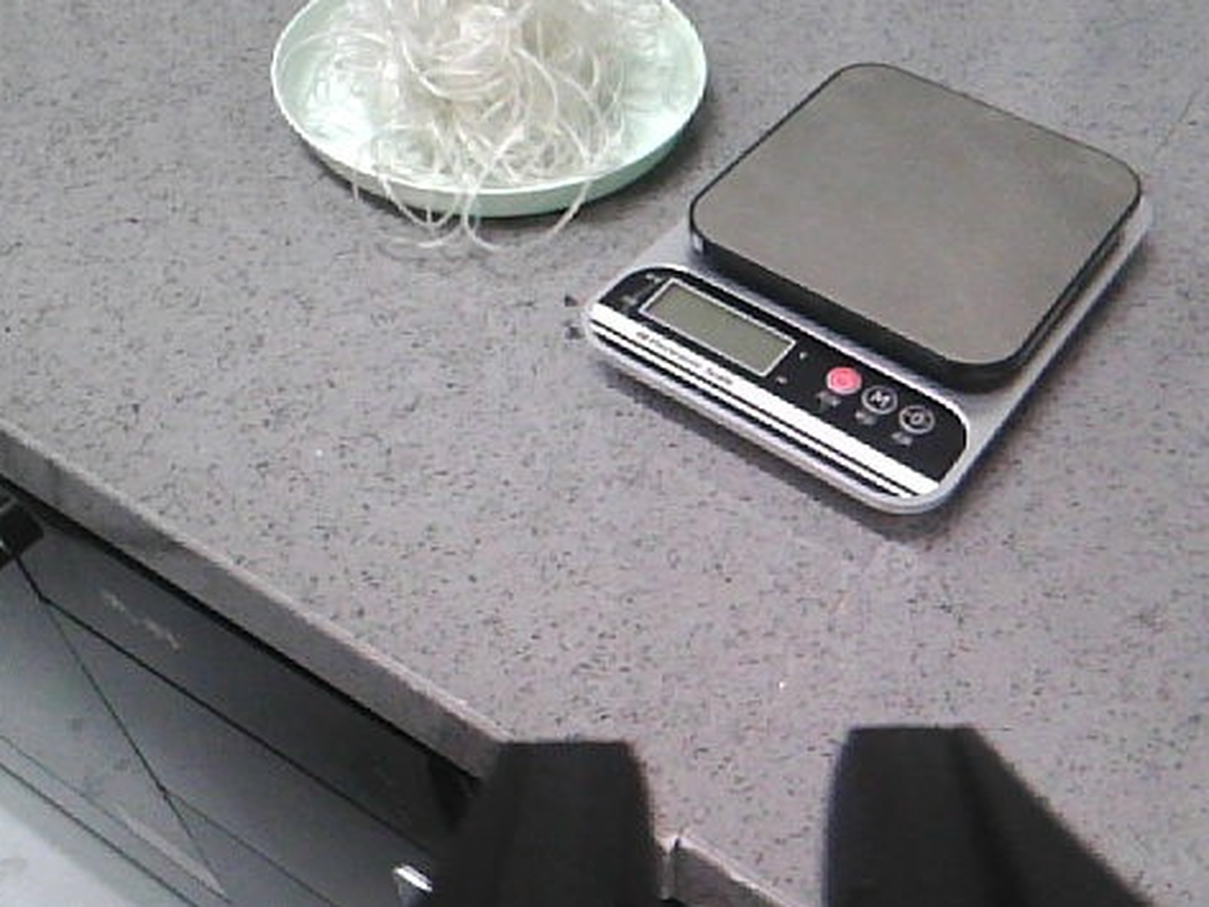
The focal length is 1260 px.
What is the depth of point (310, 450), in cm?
42.7
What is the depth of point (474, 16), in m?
0.479
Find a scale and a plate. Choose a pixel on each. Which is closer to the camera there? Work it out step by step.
Scale: pixel (862, 295), depth: about 44.0 cm
Plate: pixel (318, 100), depth: about 53.3 cm
Comparison: 44.0 < 53.3
Closer: scale
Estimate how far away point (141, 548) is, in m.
0.425
